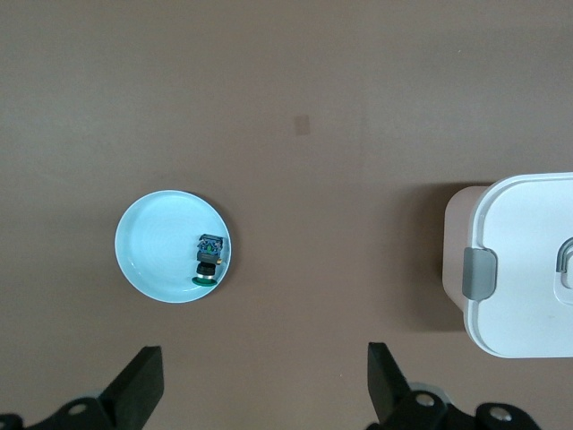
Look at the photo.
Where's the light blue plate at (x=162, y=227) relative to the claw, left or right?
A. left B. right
A
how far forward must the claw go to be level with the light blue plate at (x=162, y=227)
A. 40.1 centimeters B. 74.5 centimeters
A
